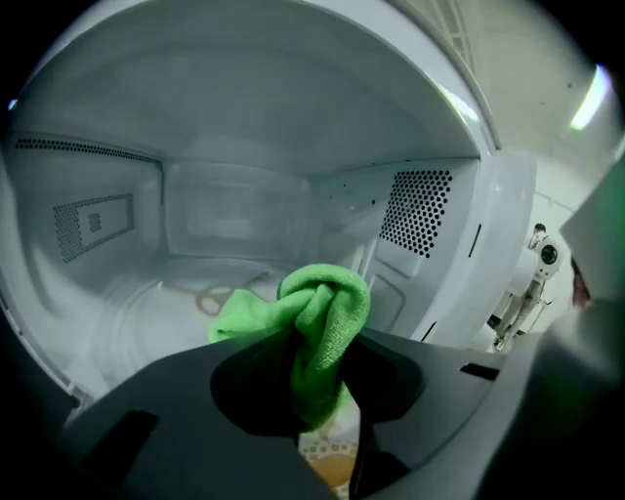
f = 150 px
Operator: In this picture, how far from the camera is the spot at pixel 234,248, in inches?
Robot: Estimated at 11 in.
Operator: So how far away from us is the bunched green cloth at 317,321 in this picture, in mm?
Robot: 85 mm, roughly.
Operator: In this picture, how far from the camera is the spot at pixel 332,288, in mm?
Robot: Close to 92 mm.
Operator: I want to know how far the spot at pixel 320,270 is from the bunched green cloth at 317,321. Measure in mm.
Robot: The distance is about 33 mm.
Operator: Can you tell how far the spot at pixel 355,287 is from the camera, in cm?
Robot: Roughly 8 cm from the viewpoint.
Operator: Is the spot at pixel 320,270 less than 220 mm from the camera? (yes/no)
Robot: yes
